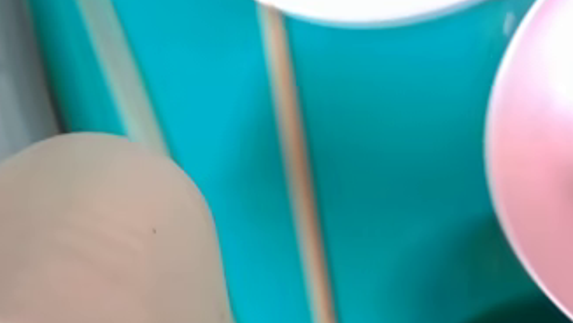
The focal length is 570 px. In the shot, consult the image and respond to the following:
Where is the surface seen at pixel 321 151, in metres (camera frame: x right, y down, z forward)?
(0.013, -0.004, 0.219)

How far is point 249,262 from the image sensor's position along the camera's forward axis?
0.804 ft

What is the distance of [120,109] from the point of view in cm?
25.8

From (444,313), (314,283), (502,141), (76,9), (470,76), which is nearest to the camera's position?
(502,141)

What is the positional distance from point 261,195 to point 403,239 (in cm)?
6.0

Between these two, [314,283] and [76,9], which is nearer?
[314,283]

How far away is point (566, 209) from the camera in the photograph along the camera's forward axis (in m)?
0.158

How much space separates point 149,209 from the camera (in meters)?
0.098

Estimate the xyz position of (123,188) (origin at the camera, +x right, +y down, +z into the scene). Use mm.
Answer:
(-30, 5, 101)

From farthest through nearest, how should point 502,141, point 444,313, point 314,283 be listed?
point 314,283 → point 444,313 → point 502,141

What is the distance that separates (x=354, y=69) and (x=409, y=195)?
0.049 m

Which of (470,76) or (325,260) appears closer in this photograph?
(470,76)

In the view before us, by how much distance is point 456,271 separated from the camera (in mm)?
206

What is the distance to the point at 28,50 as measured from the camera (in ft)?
0.842

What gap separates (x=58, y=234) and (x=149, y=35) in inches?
7.15

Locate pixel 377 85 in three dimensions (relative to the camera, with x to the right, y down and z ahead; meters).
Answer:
(0.032, -0.027, 0.204)

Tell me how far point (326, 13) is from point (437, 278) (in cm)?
10.2

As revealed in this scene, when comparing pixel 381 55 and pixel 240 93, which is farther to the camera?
pixel 240 93

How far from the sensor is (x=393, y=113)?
0.204 metres

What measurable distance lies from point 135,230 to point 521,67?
10.4cm

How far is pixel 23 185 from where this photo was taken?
0.091 metres

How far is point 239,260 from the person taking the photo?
24.8 centimetres

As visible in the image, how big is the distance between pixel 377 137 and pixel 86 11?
14.6 cm
